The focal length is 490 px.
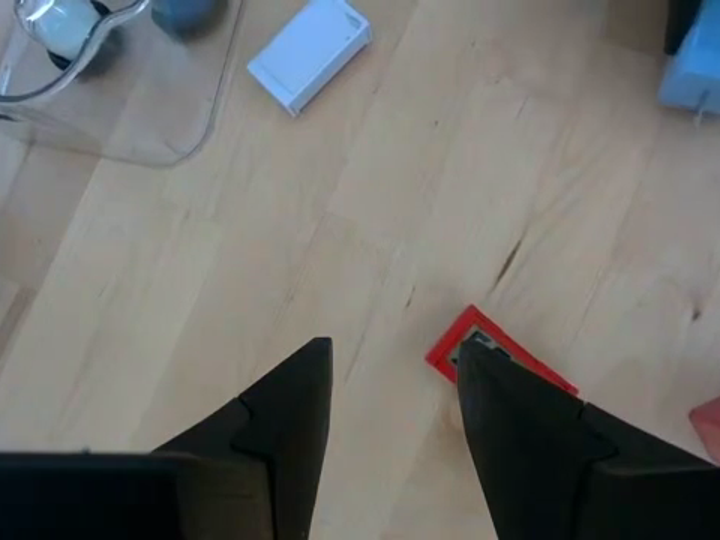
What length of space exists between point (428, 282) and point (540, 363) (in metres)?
0.066

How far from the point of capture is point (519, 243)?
245 mm

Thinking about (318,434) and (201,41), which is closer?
(318,434)

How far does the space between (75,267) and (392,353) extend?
7.46 inches

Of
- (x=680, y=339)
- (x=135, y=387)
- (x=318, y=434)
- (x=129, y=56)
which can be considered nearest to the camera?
(x=318, y=434)

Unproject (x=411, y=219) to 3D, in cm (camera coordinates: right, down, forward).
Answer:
(2.7, -2.6, 25.4)

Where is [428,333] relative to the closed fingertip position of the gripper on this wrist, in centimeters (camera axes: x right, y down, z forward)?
(2.7, 1.2, 13.6)

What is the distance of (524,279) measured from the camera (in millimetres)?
243

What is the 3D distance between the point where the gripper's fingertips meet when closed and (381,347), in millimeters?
140

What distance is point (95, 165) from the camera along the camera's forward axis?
283mm

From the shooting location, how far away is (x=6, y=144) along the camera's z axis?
0.294m

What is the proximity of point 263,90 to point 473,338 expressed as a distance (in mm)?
178

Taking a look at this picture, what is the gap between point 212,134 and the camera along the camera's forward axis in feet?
0.904

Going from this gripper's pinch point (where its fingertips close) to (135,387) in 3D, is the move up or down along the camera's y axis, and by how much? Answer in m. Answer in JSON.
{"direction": "down", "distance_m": 0.045}

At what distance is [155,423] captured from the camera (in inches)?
10.20

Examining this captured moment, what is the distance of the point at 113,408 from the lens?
0.864 ft

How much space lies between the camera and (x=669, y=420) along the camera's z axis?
0.226 metres

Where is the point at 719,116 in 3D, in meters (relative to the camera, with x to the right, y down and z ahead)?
(0.175, -0.075, 0.240)

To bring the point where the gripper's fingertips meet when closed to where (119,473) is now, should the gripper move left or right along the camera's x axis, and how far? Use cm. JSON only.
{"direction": "left", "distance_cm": 2.5}

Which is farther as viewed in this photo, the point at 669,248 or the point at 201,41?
the point at 201,41

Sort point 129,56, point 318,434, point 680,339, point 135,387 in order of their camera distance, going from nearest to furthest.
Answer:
point 318,434 < point 680,339 < point 135,387 < point 129,56

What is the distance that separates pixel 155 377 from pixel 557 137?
24.8 centimetres

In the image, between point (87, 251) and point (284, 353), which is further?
point (87, 251)

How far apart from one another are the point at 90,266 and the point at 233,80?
0.444ft

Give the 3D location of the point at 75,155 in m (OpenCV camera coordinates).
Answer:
(-0.171, -0.069, 0.286)

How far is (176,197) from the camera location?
27.4cm

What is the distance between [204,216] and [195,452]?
229 mm
